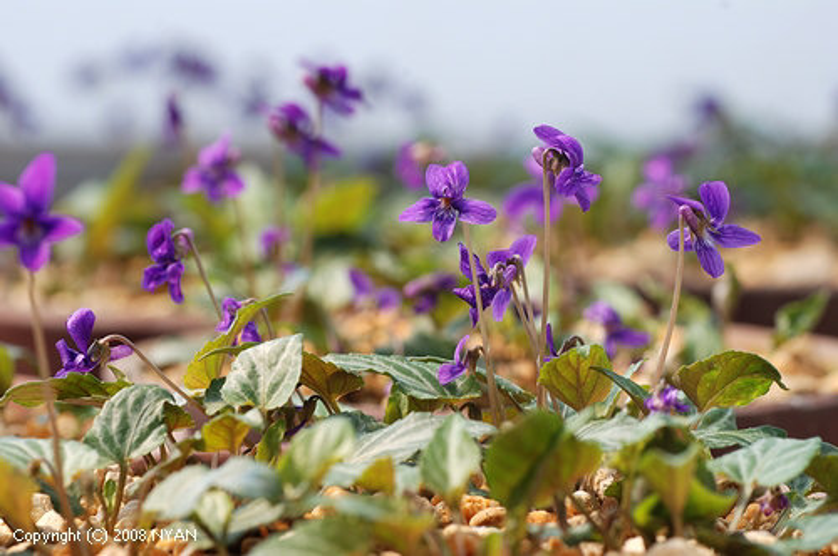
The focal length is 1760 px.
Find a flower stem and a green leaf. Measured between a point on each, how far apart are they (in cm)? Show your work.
Flower stem: at (483, 332), depth ≈ 32.9 cm
Green leaf: at (409, 375), depth ≈ 34.6 cm
Gap in the image plane ≈ 1.7 cm
Depth gap = 34.6 - 32.9 = 1.7 cm
Straight-line distance = √(gap in the image plane² + depth gap²) = √(1.7² + 1.7²) = 2.4 cm
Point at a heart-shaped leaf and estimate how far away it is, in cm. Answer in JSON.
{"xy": [537, 461], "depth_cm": 29.9}
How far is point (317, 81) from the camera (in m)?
0.456
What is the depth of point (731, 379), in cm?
34.6
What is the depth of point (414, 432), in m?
0.320
